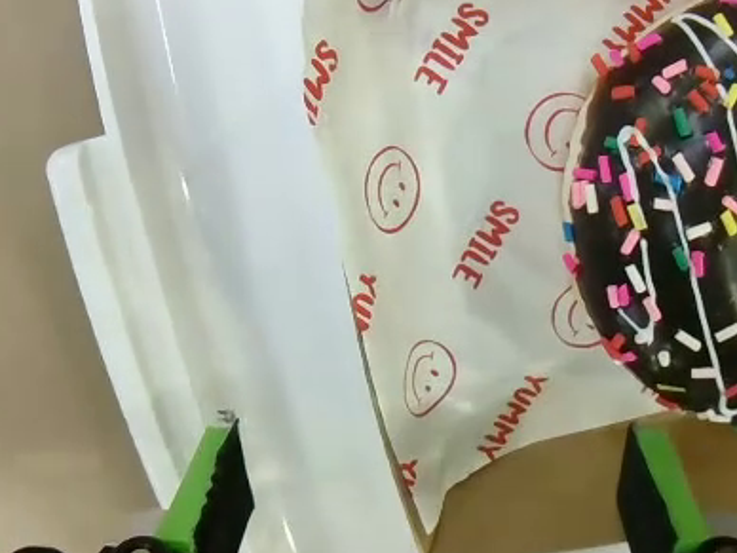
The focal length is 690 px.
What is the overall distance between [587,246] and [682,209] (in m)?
0.020

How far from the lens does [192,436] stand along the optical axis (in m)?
0.164

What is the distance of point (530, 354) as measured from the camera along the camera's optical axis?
0.535ft

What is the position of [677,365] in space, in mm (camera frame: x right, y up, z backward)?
(60, -18, -124)

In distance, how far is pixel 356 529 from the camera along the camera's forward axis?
0.612 ft

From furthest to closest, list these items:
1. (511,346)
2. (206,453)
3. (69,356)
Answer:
(69,356), (511,346), (206,453)

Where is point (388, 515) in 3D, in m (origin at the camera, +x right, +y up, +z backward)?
(0.005, -0.067, -0.184)

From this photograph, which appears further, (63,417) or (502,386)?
(63,417)

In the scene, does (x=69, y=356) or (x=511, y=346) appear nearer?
(x=511, y=346)

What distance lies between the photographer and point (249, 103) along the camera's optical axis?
0.498 ft

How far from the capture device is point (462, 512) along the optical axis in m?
0.162

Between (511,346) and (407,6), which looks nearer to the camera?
(407,6)

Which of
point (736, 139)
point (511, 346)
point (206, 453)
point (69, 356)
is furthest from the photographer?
point (69, 356)

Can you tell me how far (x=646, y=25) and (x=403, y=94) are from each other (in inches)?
2.21

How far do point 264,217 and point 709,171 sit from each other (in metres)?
0.098

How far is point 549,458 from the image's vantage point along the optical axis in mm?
167

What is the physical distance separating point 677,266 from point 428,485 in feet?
0.261

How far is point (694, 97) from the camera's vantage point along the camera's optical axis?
0.110m

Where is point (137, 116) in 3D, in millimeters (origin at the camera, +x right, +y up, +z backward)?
(-52, 35, -146)

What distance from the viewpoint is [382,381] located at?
0.152 m

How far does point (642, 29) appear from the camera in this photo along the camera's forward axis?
0.135 m

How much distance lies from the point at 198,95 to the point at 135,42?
0.019 meters

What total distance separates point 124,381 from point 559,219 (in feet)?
0.356
